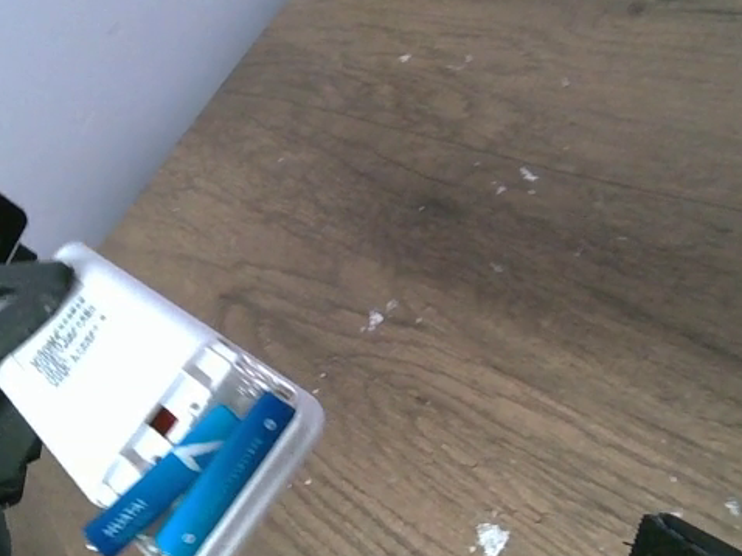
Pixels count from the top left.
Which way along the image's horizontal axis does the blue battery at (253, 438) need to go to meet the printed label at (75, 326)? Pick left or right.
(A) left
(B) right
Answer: A
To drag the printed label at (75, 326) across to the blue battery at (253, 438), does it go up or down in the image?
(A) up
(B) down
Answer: B
